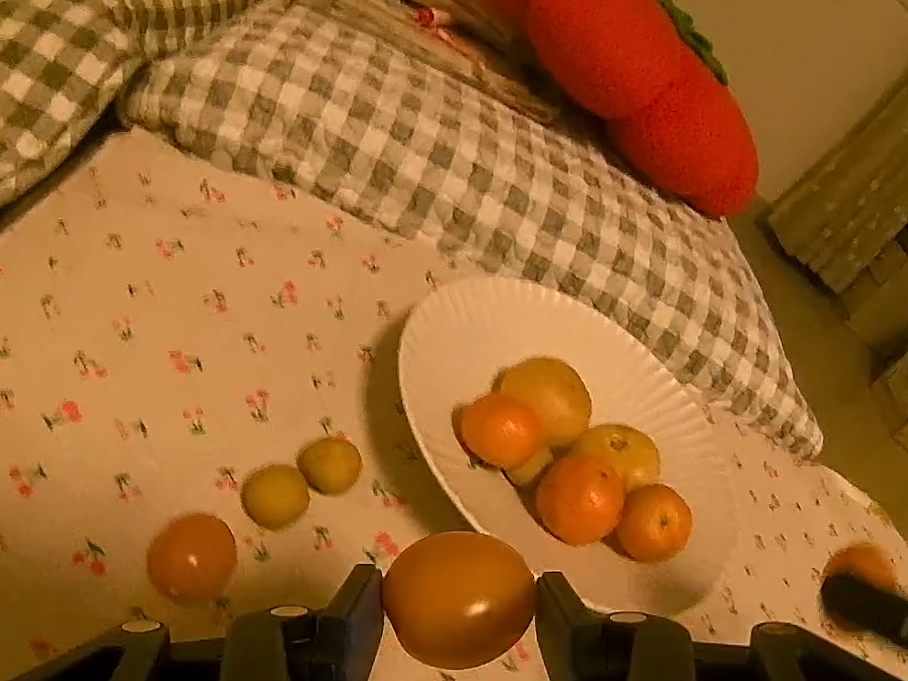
Q1. Does the orange tomato surpass 0.07 m in width? Reply YES or NO.
A1. NO

Q2. the depth at the orange tomato, in metres?
A2. 0.139

